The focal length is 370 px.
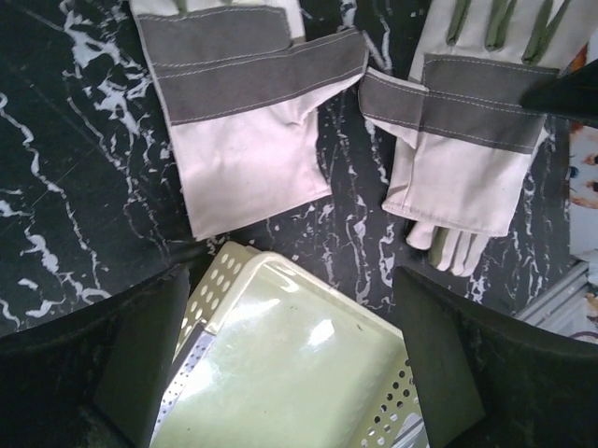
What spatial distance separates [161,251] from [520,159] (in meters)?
0.33

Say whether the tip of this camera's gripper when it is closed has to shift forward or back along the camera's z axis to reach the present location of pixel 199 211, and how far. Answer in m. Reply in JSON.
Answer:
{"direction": "forward", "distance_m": 0.137}

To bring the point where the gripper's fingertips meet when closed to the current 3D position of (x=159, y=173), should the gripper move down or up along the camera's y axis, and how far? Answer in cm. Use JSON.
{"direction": "up", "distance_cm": 6.0}

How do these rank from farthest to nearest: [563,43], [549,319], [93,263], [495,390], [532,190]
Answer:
[549,319]
[532,190]
[563,43]
[93,263]
[495,390]

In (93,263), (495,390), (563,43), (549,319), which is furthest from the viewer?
(549,319)

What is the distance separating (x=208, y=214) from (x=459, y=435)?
0.775 ft

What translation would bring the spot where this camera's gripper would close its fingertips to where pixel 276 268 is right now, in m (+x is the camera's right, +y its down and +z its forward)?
(-0.013, 0.018, 0.181)

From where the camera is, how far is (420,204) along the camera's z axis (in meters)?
0.38

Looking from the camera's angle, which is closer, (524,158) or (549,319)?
(524,158)

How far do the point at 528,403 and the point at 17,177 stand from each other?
0.29m

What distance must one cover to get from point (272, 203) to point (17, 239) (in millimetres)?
184

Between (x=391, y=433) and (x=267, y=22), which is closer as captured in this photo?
(x=267, y=22)

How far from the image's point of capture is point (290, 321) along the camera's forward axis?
35.6cm

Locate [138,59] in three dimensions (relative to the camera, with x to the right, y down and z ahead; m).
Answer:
(-0.108, -0.119, 0.257)

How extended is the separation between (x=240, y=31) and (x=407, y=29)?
189mm

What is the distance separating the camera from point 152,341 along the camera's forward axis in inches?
4.41

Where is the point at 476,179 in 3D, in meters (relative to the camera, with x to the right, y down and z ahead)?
(0.178, -0.046, 0.352)

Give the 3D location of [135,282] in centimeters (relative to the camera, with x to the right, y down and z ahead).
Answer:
(-12.1, 4.3, 28.3)

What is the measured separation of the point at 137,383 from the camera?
10.2 cm

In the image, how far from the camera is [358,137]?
0.36 m

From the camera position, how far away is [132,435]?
98 millimetres

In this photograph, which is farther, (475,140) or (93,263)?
(475,140)

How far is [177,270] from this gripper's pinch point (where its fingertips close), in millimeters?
44

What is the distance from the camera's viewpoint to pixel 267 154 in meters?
0.30

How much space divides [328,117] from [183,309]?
0.25m

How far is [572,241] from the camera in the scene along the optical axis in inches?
24.43

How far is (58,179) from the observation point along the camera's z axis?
0.808 feet
